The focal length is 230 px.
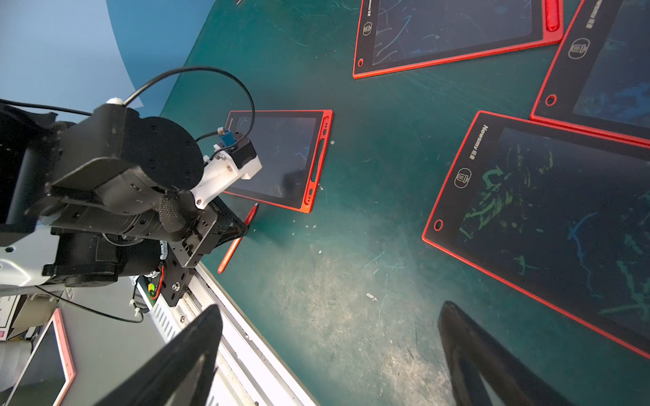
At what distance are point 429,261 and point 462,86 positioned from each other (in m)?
0.19

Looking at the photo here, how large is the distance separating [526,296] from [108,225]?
390 mm

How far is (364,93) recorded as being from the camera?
319 millimetres

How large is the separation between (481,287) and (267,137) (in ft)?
1.12

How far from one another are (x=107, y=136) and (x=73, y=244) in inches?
10.35

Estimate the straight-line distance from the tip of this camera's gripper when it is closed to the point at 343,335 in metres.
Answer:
0.19

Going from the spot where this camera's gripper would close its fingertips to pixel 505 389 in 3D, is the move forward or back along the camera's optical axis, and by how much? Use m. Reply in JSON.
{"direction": "back", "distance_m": 0.030}

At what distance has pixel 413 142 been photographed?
273 millimetres

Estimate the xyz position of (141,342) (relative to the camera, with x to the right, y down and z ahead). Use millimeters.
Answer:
(-329, 251, 407)

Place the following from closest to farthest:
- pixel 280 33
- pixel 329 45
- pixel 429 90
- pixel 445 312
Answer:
pixel 445 312 → pixel 429 90 → pixel 329 45 → pixel 280 33

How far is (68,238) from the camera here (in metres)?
0.30

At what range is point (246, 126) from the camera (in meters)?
0.41

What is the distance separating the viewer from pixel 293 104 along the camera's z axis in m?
0.37

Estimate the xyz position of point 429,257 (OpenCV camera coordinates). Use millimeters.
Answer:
(109, 65, 239)

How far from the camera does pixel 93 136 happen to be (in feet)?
0.52

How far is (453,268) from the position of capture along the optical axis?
0.748ft

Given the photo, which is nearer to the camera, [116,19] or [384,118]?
[384,118]

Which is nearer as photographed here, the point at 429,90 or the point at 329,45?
the point at 429,90

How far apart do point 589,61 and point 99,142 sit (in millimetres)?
419

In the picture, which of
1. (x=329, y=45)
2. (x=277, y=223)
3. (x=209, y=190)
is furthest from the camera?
(x=329, y=45)

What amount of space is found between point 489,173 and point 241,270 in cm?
33.9

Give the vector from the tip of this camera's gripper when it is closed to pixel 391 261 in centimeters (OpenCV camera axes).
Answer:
(7.0, 2.2, 16.0)

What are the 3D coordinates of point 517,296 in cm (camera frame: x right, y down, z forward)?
(17.1, 8.7, 20.2)

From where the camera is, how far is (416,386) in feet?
0.72

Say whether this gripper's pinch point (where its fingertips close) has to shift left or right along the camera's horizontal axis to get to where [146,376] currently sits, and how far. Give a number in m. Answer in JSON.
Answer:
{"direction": "left", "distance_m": 0.052}

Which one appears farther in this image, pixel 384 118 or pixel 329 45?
pixel 329 45

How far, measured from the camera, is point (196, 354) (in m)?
0.08
